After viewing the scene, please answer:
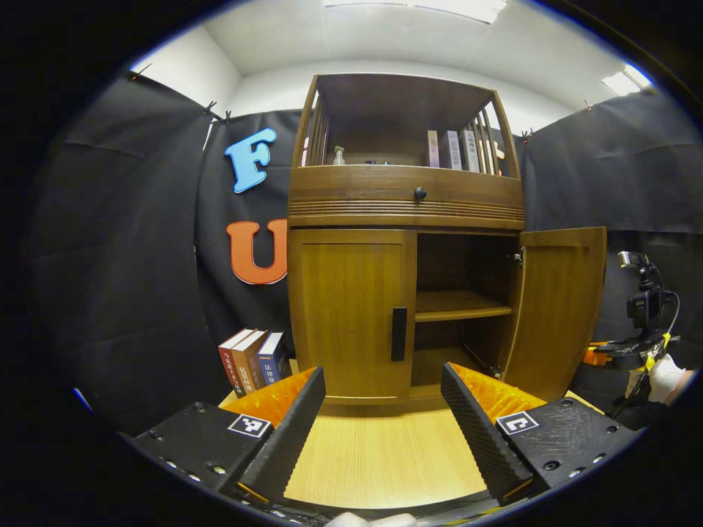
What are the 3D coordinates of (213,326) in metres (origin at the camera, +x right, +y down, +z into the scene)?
(-0.635, 0.315, 0.894)

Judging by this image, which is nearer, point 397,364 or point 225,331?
point 397,364

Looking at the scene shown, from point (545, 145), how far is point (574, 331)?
1206 mm

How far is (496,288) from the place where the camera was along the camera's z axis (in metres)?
0.553

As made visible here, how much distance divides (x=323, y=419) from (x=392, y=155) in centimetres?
104.8

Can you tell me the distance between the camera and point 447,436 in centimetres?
39.2

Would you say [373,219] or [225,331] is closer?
[373,219]

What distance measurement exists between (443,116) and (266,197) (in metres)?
0.778

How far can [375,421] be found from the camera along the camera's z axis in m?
0.522

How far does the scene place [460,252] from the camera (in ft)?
2.600

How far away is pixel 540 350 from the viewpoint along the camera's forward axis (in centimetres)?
34.2

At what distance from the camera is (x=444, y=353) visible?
0.764 m

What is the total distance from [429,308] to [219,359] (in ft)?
3.141

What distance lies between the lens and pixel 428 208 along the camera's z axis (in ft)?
1.464

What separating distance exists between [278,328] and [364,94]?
1057mm

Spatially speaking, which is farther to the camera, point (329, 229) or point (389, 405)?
point (389, 405)

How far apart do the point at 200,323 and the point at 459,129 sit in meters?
1.370

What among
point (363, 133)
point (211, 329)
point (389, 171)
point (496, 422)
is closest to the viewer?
point (496, 422)

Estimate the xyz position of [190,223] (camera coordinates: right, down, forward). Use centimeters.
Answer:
(-67.4, -18.4, 78.7)

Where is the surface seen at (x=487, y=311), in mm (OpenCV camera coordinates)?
(315, 129, 472)

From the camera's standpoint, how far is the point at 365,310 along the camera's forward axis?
18.87 inches

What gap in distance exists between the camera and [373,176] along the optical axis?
452mm

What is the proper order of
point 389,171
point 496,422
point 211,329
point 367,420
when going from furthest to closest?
point 211,329 → point 367,420 → point 389,171 → point 496,422
